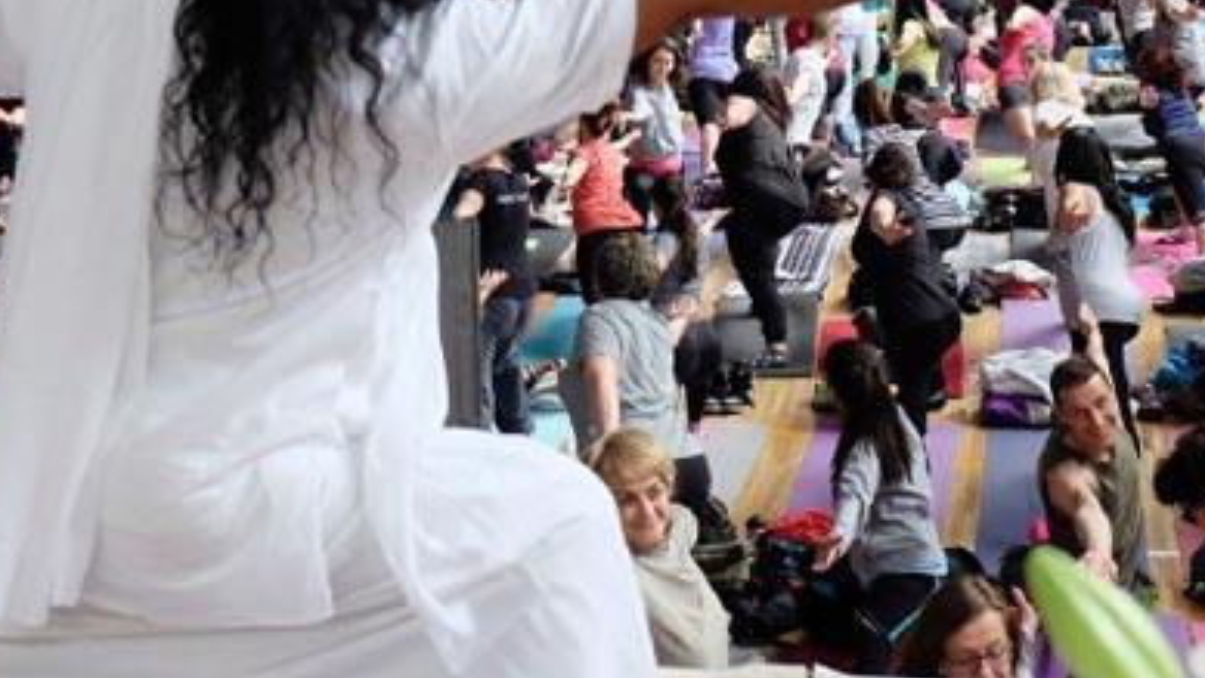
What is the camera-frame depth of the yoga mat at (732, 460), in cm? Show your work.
Edges: (734, 418), (734, 500)
Actual size across the line of sight ≈ 28.0 cm
Apparent size = 500 − 418 = 82 px
Focal length ≈ 2300 px
Depth = focal length × actual size ÷ apparent size = 2300 × 28.0 ÷ 82 = 785.4 cm
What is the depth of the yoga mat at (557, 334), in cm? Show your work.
Edges: (562, 295), (543, 363)
Actual size across the line of sight ≈ 29.4 cm
Apparent size = √((562 − 543)² + (363 − 295)²) = 71 px
Depth = focal length × actual size ÷ apparent size = 2300 × 29.4 ÷ 71 = 952.4 cm
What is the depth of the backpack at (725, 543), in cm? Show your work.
Edges: (690, 507), (741, 593)
Actual size across the line of sight ≈ 27.3 cm
Apparent size = √((741 − 690)² + (593 − 507)²) = 100 px
Depth = focal length × actual size ÷ apparent size = 2300 × 27.3 ÷ 100 = 627.9 cm
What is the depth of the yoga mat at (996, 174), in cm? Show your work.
Edges: (967, 172), (1033, 173)
Actual size across the line of sight ≈ 35.4 cm
Apparent size = √((1033 − 967)² + (173 − 172)²) = 66 px
Depth = focal length × actual size ÷ apparent size = 2300 × 35.4 ÷ 66 = 1233.6 cm
